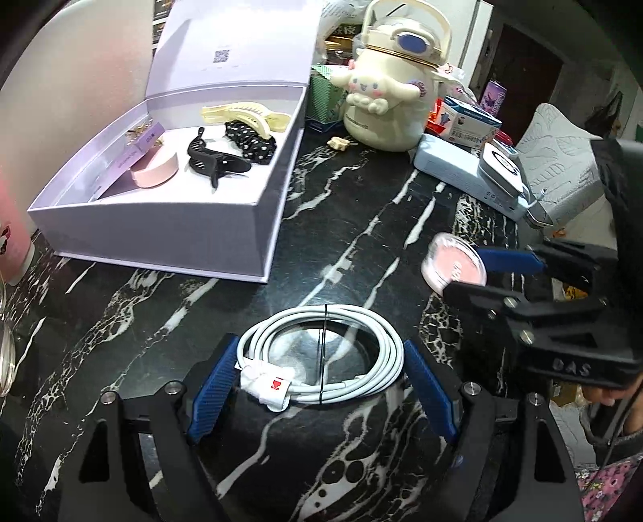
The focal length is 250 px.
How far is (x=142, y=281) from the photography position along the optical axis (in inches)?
5.25

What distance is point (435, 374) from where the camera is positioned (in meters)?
0.08

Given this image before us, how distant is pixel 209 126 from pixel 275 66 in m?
0.11

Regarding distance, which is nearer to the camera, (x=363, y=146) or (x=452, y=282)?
(x=452, y=282)

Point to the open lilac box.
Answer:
(161,237)

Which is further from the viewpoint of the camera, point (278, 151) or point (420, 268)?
point (420, 268)

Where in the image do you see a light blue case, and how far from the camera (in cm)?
[453, 168], 22.0 cm

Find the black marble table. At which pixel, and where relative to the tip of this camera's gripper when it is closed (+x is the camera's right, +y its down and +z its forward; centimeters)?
(341, 241), offset (1.5, -5.6, 3.9)

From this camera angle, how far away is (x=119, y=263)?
0.14m

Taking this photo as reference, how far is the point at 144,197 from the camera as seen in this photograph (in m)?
0.17

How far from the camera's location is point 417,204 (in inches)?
8.17

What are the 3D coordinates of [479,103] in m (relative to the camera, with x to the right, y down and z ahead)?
(0.466, -0.495, 0.482)

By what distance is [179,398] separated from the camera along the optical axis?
0.209 ft

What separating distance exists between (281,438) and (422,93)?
0.29m

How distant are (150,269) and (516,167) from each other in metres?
0.40

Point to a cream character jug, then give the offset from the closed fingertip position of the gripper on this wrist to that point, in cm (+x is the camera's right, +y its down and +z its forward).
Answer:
(386, 100), offset (6.2, -19.6, 5.5)

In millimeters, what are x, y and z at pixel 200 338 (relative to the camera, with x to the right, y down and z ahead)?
(-65, 36, 120)

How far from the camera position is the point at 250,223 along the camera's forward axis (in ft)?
0.35

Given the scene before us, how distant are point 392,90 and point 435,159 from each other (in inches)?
3.52

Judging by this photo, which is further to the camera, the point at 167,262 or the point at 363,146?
the point at 363,146

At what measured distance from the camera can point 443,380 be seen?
0.250ft

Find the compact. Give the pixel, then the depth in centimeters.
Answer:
(445, 261), 15.9 centimeters
